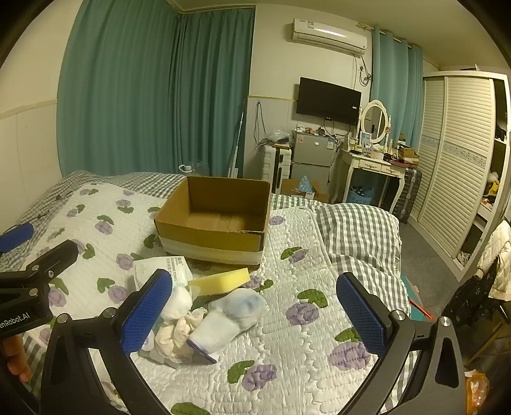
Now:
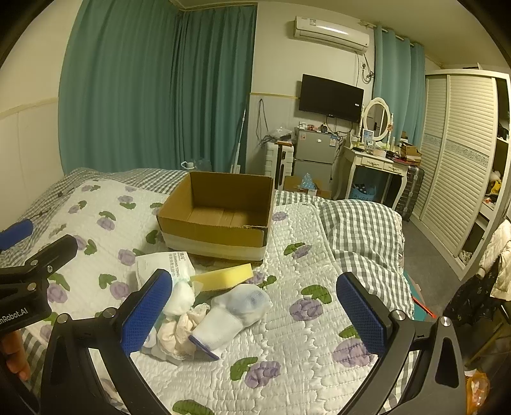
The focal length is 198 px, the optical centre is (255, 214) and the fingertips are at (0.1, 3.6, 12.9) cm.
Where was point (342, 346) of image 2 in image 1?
[338, 349]
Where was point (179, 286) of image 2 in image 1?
[177, 290]
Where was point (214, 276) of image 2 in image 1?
[211, 280]
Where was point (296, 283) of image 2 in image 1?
[293, 287]
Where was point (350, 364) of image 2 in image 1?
[346, 367]
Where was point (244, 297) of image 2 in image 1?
[241, 302]
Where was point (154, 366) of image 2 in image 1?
[152, 369]
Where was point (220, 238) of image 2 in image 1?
[217, 243]
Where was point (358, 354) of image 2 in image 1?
[354, 358]
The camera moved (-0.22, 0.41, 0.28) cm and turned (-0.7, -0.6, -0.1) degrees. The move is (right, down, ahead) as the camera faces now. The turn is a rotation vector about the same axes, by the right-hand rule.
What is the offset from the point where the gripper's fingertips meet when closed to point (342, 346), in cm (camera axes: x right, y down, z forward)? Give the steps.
Match in image 1: (338, 349)
Lens distortion: too large to triangulate
Estimated depth ~ 17.8 cm
Right of the camera ~ 10.3 cm
Down from the camera ~ 15.7 cm
From the fingertips = (right, down, depth) - fingertips = (10.3, 15.7, 17.8) - (0.1, 3.6, 12.9) = (10.2, 12.1, 4.9) cm
Between the fingers? no
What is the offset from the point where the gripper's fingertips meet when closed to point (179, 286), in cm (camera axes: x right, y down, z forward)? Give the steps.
Match in image 1: (177, 290)
Lens distortion: too large to triangulate
Estimated depth ~ 25.2 cm
Right of the camera ~ -10.7 cm
Down from the camera ~ 10.3 cm
From the fingertips = (right, down, depth) - fingertips = (-10.7, 10.3, 25.2) - (0.1, 3.6, 12.9) = (-10.8, 6.7, 12.3) cm
Between the fingers? no
